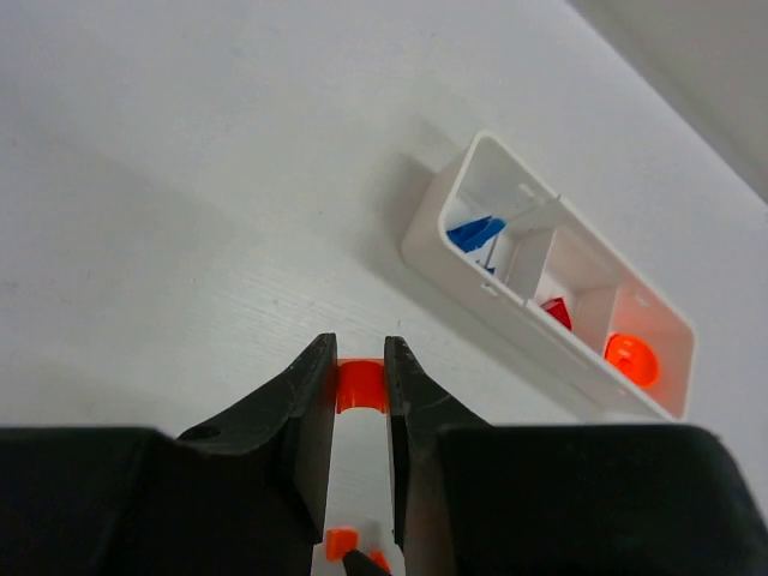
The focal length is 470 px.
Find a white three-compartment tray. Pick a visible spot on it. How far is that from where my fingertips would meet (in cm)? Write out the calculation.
Where the fingertips would meet: at (368, 346), depth ~ 14.9 cm
White three-compartment tray: at (567, 261), depth ~ 39.6 cm
Ahead = object depth - fingertip depth = 39.6 - 14.9 = 24.7 cm
Right of the fingertips ~ 15.8 cm
Down from the fingertips ~ -4.5 cm
Total distance = sqrt(ahead**2 + right**2 + down**2) = sqrt(24.7**2 + 15.8**2 + (-4.5)**2) = 29.7 cm
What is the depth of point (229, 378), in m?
0.265
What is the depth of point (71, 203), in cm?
23.8
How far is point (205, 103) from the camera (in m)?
0.283
